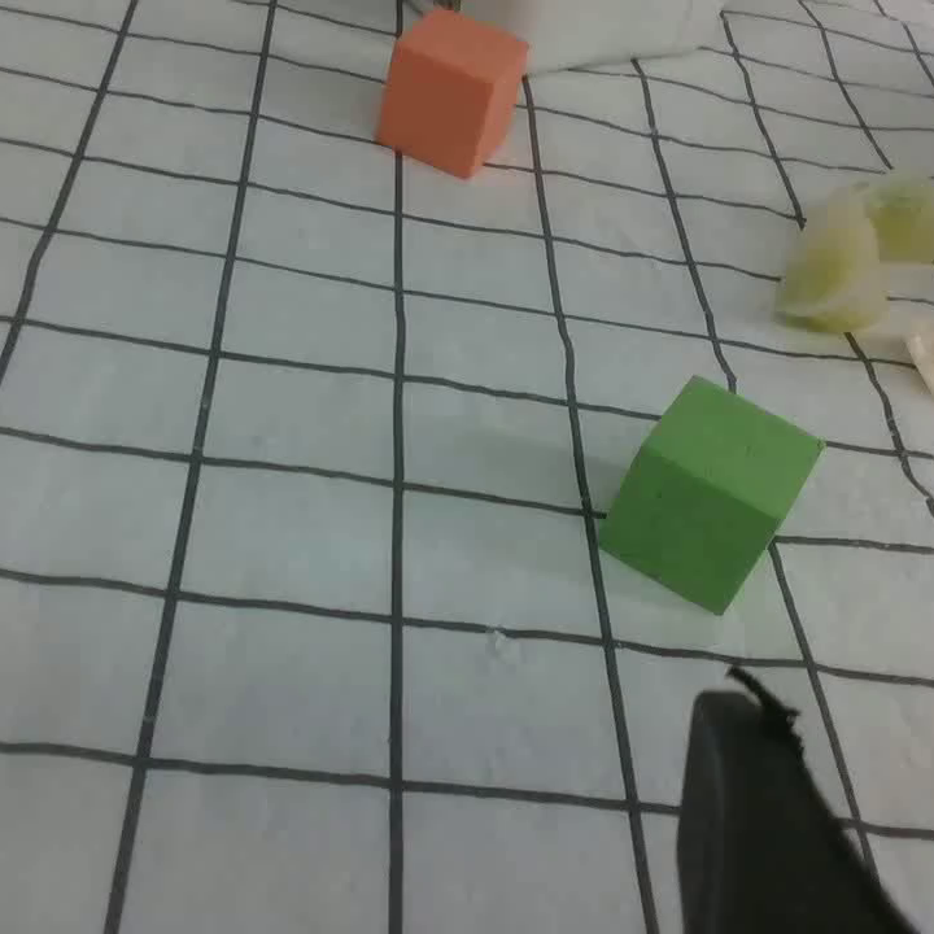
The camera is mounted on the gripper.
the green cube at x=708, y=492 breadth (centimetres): 3.5
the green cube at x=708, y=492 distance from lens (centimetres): 25.8
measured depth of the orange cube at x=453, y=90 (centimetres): 37.2
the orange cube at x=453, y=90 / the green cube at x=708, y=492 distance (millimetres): 178
